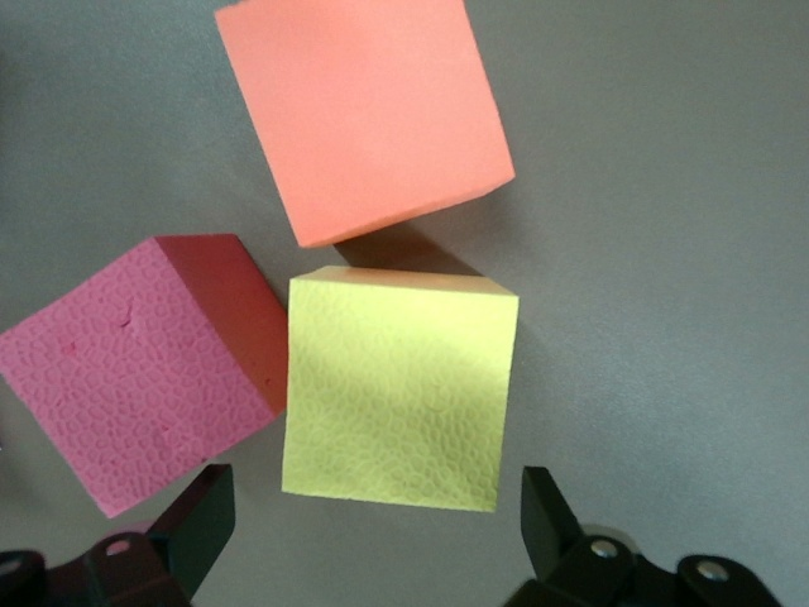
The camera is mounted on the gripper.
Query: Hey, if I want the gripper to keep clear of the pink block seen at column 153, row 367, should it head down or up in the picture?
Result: down
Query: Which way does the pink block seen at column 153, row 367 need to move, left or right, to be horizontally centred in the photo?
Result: right
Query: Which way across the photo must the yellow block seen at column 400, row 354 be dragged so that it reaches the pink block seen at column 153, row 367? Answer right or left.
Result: left
